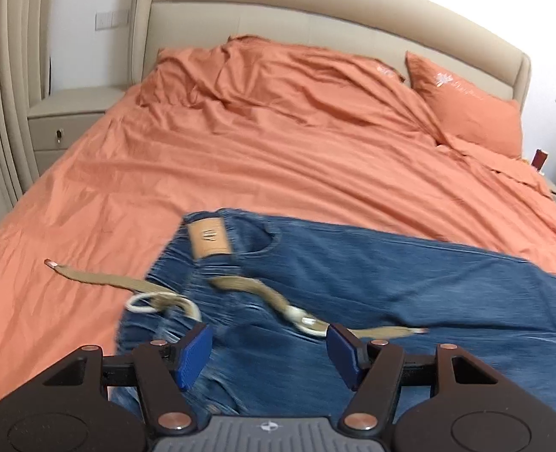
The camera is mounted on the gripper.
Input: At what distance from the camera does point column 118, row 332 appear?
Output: 26.6 centimeters.
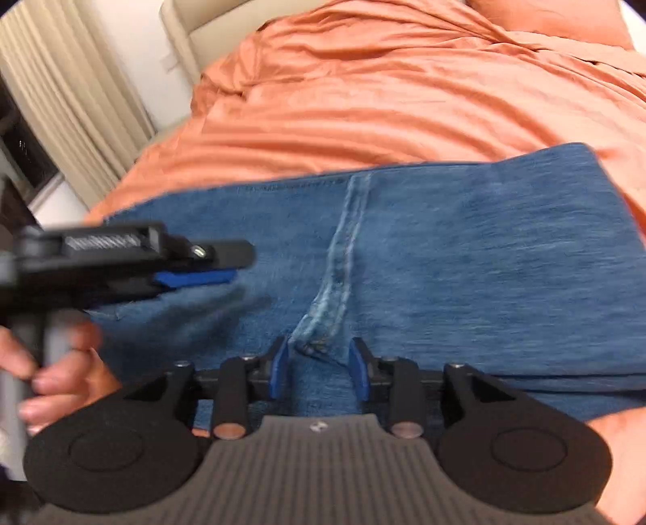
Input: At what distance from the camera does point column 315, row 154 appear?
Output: 35.6 centimeters.
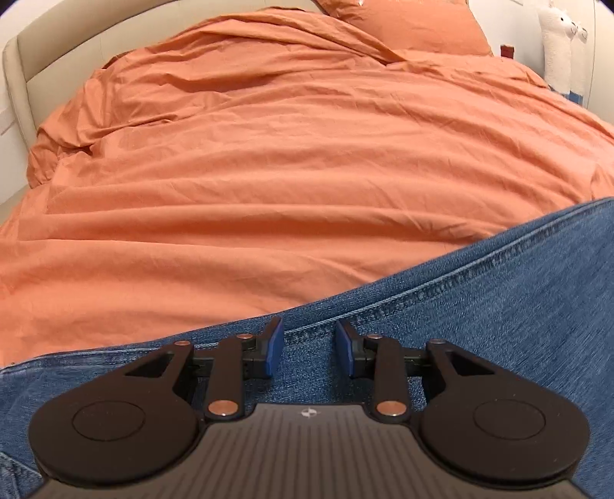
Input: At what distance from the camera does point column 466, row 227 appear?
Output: 17.2 centimeters.
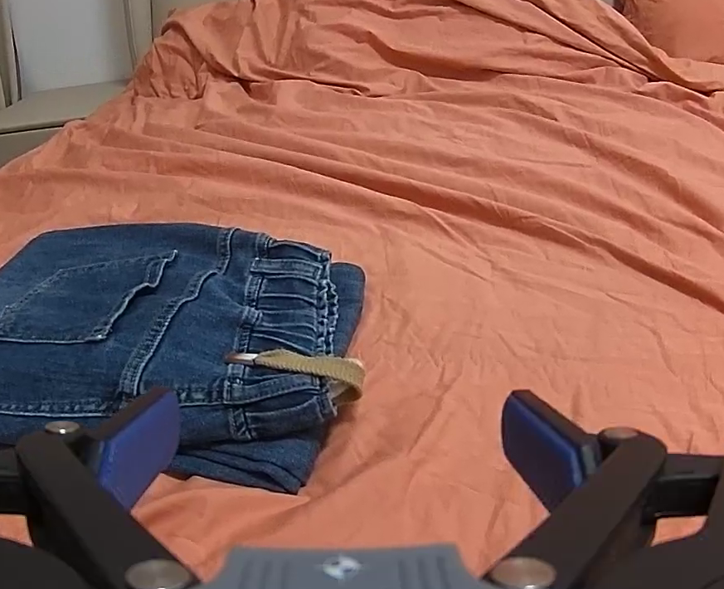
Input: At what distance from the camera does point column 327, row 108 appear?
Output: 89.9 centimeters.
